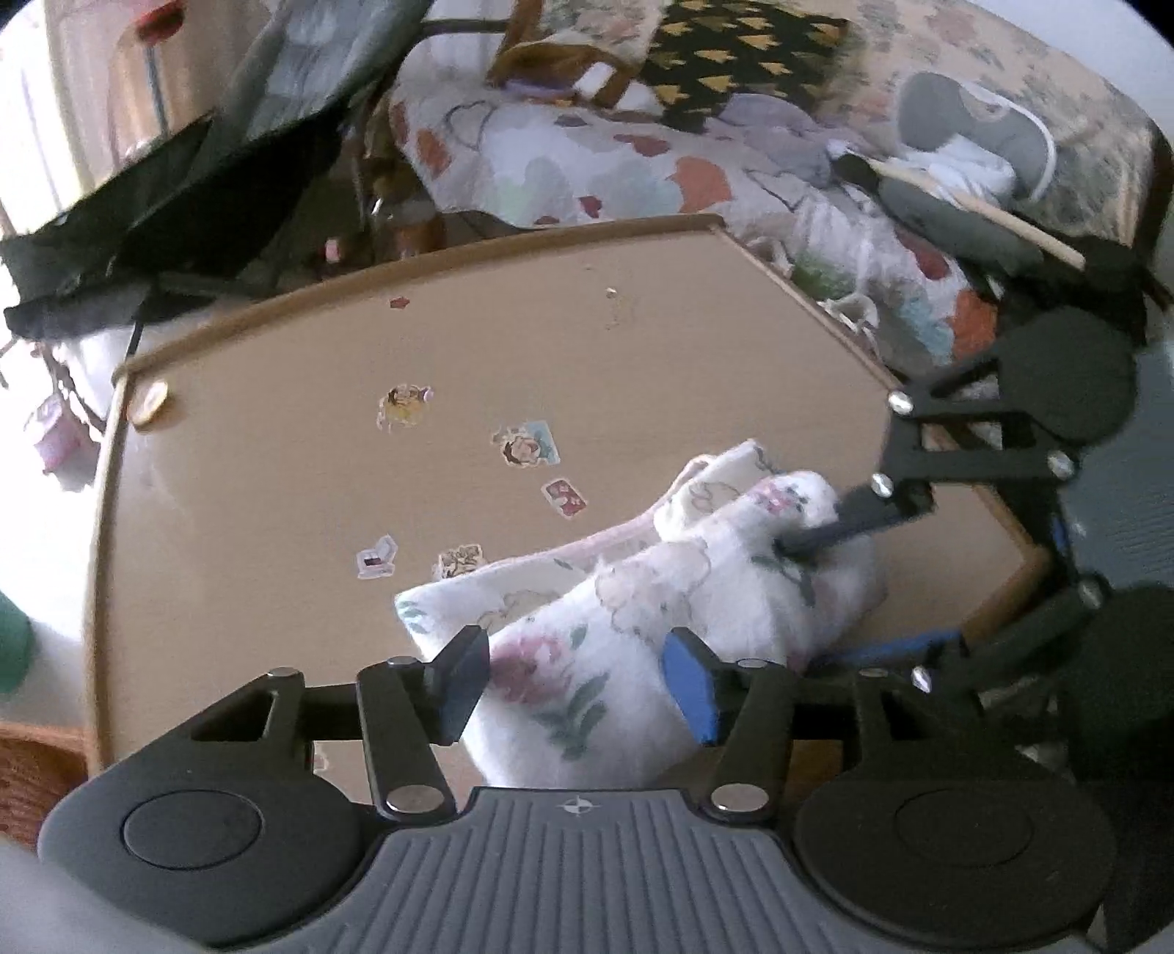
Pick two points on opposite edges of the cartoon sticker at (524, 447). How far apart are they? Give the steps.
Real size ≈ 2.5 cm
Edge pixels: (501, 453), (552, 440)
Size in the image = √((552 - 501)² + (453 - 440)²) = 53 px
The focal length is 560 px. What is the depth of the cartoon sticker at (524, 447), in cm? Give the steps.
Distance from the camera = focal length · real size / size in the image = 560 · 2.5 / 53 = 26.4 cm
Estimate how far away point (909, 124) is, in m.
0.69
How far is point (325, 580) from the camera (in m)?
0.21
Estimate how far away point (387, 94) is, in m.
0.87
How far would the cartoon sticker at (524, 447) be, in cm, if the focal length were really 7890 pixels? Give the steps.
Distance from the camera = focal length · real size / size in the image = 7890 · 2.5 / 53 = 372.2 cm
